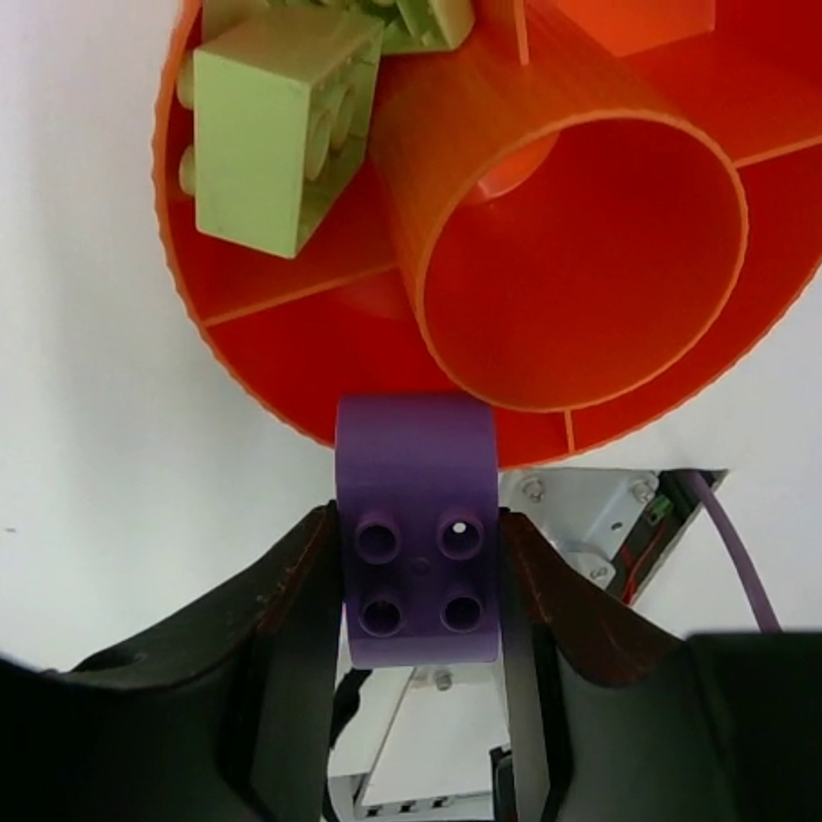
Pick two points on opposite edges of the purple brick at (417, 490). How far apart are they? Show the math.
Physical span ≈ 5.6 cm
Opposite edges: (416, 395), (419, 663)
Span in pixels = sqrt((419 - 416)^2 + (663 - 395)^2) = 268 px
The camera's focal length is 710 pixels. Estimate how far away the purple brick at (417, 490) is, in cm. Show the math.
Depth = focal length * physical span / span in pixels = 710 * 5.6 / 268 = 14.8 cm
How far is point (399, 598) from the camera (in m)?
0.143
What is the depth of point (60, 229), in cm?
21.6
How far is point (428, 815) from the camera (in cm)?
63.9
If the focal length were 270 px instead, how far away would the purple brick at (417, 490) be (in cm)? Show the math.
Depth = focal length * physical span / span in pixels = 270 * 5.6 / 268 = 5.6 cm
